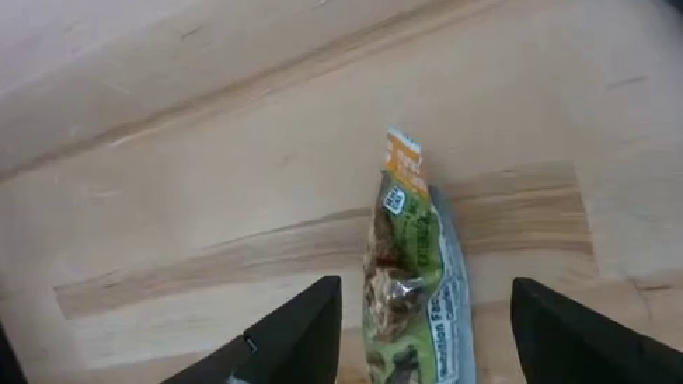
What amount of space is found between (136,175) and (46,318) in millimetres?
98

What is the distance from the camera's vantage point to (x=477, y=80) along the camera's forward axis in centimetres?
14.1

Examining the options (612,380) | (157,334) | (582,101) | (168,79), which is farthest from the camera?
(157,334)

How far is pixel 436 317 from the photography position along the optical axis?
0.142 metres

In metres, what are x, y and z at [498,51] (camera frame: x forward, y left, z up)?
(0.138, -0.048, 0.043)

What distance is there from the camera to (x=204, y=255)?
0.628ft

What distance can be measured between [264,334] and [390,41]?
10.7cm

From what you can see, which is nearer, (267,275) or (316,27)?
(316,27)

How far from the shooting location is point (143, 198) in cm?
19.7

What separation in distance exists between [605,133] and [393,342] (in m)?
0.092

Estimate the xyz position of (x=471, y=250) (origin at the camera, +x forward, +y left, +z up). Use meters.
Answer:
(0.151, -0.045, -0.020)

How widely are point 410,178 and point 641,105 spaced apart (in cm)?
7.1

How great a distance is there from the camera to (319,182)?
167 millimetres

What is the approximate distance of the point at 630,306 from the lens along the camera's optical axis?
0.135 m

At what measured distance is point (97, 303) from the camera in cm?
21.8

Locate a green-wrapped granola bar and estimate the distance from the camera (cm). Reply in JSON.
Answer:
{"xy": [414, 310], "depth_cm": 14.1}

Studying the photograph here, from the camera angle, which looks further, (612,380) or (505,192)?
(505,192)

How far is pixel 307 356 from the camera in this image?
7.6cm
